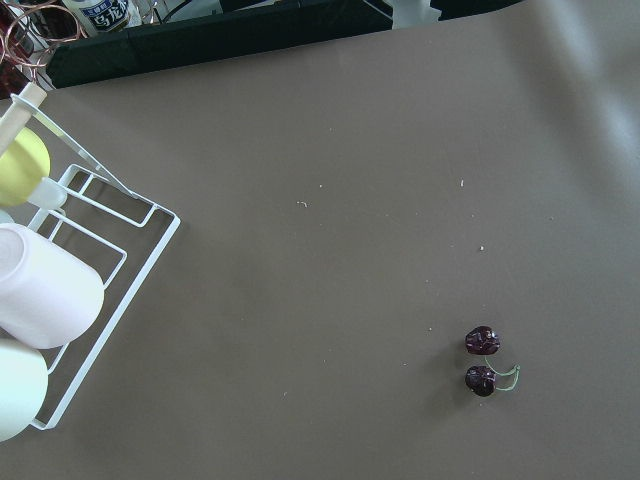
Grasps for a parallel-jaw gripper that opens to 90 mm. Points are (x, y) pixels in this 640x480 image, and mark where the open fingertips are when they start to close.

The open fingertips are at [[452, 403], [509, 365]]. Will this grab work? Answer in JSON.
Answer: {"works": true}

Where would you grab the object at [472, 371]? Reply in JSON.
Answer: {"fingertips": [[454, 389], [502, 374]]}

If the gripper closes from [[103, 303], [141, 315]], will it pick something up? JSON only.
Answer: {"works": true}

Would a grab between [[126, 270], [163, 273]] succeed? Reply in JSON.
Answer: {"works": false, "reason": "blocked"}

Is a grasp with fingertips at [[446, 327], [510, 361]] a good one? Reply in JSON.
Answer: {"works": true}

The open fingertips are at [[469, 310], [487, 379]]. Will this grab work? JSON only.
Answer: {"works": false, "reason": "blocked"}

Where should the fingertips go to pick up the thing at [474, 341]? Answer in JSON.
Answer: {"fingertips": [[452, 346], [504, 340]]}

